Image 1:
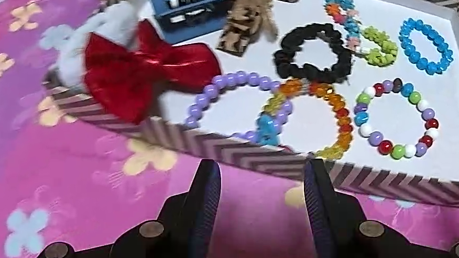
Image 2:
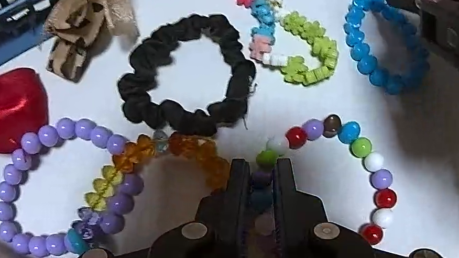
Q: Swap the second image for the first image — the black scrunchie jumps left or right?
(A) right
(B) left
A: A
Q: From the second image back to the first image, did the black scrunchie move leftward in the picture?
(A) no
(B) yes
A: A
